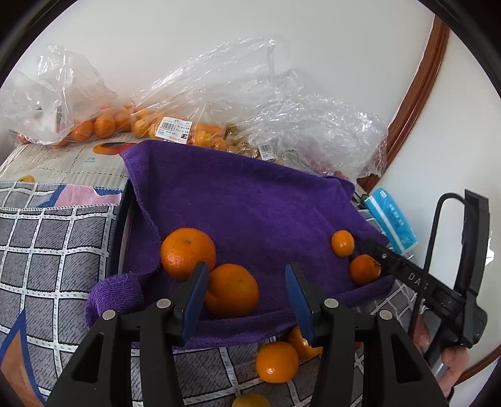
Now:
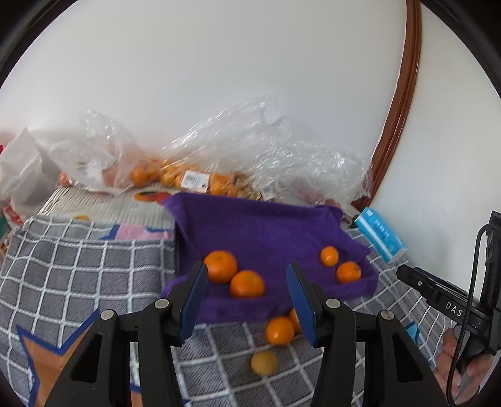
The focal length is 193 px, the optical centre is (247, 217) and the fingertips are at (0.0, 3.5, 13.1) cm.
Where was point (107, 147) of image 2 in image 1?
[59, 82]
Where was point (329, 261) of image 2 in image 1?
[343, 249]
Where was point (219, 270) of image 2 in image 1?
[184, 260]
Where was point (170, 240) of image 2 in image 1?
[119, 206]
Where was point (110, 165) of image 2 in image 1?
[63, 107]
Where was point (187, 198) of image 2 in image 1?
[155, 147]
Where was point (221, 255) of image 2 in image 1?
[190, 237]
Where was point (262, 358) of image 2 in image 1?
[248, 401]
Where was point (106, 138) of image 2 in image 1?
[60, 72]
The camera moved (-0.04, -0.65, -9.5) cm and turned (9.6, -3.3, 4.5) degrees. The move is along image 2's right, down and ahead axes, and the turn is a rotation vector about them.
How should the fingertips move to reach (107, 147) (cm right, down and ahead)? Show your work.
Match in image 1: (59, 82)
Lens distortion: too large to triangulate
Depth ~ 20.5 cm
Right of the camera ~ -19.7 cm
Down from the camera ~ -9.9 cm
Offset = (right, down, depth) - fingertips = (-19.7, -9.9, 20.5) - (0.0, 3.5, 13.1) = (-19.7, -13.4, 7.4) cm
Between the fingers? no
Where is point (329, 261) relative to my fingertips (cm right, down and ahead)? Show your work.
Match in image 1: (343, 249)
Lens distortion: noticeable, but triangulation still works here
With the camera's turn undone = (343, 249) rotated by (-9.6, 3.3, -4.5) degrees = (365, 276)
Disparity in x = 365 - 329 = 36 px
Pixels from centre = 365 - 247 = 118 px
Depth = (focal length * move right - pixels from centre * move ahead) / disparity = (193 * (-0.04) - 118 * (-9.5)) / 36 = (-7.72 - (-1121)) / 36 = 1113.28 / 36 = 30.9 cm
Right of the camera ~ 14.2 cm
Down from the camera ~ 7.5 cm
Offset = (right, down, depth) - fingertips = (14.2, 7.5, 30.9) - (0.0, 3.5, 13.1) = (14.2, 4.0, 17.8) cm
Between the fingers? no
